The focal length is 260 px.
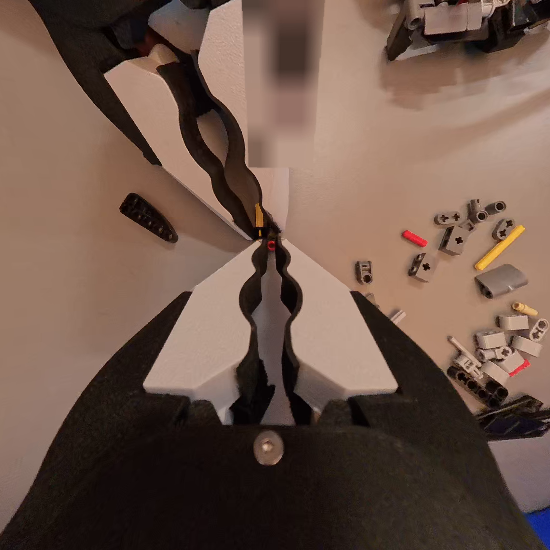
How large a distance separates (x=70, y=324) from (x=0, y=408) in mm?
66

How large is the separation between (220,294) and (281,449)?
0.053 metres

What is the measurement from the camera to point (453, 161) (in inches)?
6.81

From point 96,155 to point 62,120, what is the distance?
34 mm

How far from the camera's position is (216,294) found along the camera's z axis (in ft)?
0.305

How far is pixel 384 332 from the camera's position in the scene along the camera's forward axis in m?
0.080

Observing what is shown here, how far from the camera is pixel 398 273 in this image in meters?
0.171

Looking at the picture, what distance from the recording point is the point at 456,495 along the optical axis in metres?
0.045

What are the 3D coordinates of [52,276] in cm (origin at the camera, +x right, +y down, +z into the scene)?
(-14.4, 0.0, 16.8)

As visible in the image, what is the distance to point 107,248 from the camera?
0.169 m

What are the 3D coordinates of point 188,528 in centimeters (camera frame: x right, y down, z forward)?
(-1.3, 3.9, 4.1)

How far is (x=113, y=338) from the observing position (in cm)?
16.7

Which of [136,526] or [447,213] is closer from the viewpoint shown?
[136,526]

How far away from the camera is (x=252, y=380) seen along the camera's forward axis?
76 mm

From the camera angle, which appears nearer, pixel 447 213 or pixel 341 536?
pixel 341 536

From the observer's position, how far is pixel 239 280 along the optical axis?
99mm

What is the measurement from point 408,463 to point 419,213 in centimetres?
16.0

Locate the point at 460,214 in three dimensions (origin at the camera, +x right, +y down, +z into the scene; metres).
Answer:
(0.117, -0.039, 0.167)

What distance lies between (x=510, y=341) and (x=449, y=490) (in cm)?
17.2

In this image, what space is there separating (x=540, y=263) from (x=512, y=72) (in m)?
0.130
